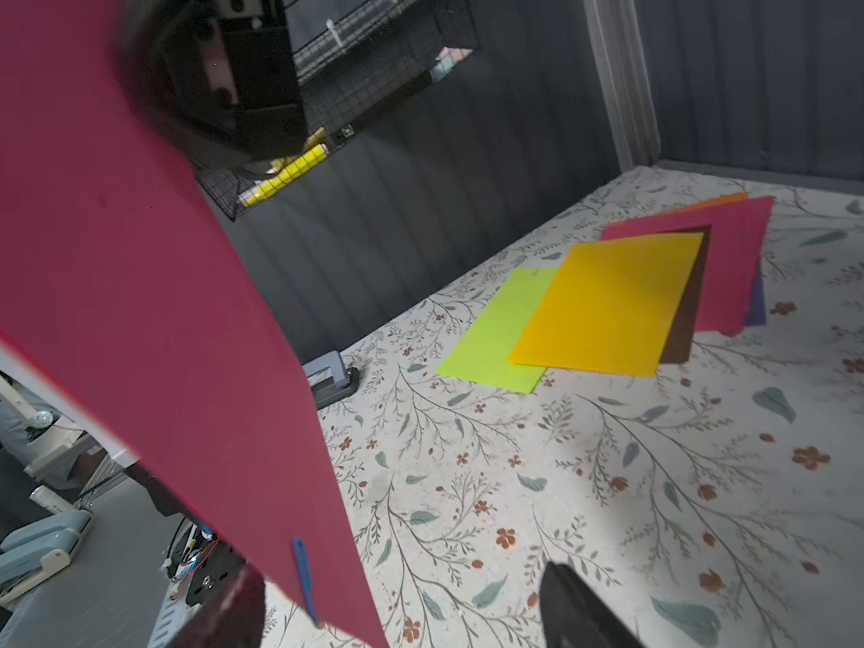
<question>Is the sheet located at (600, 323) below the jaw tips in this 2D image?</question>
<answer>No.</answer>
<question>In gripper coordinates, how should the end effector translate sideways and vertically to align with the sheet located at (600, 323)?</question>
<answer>The gripper should go 0.204 meters to the right and 0.077 meters down.</answer>
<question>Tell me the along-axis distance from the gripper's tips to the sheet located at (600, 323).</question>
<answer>The sheet located at (600, 323) is 0.342 meters ahead.</answer>
